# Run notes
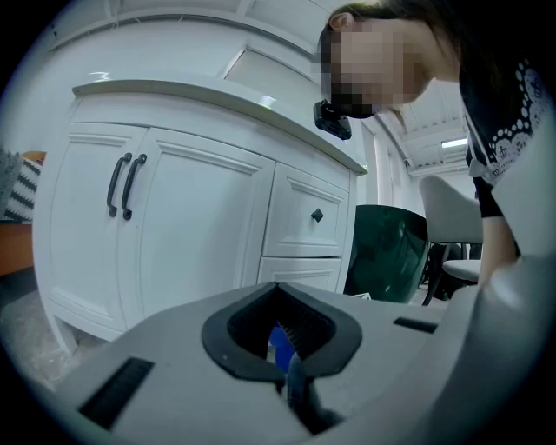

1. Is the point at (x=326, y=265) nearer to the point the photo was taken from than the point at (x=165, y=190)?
No.
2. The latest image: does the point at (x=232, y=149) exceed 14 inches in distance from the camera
No.
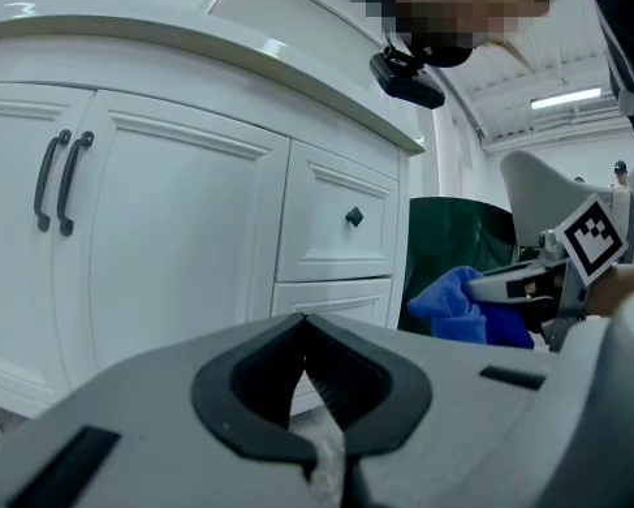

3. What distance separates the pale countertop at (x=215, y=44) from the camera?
6.2 inches.
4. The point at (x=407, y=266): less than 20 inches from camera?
No.
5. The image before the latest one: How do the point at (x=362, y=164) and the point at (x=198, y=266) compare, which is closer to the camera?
The point at (x=198, y=266).
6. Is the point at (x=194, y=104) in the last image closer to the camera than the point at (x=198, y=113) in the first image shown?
Yes.
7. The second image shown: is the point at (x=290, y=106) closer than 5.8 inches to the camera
No.
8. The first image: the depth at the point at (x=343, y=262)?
16.4 inches.
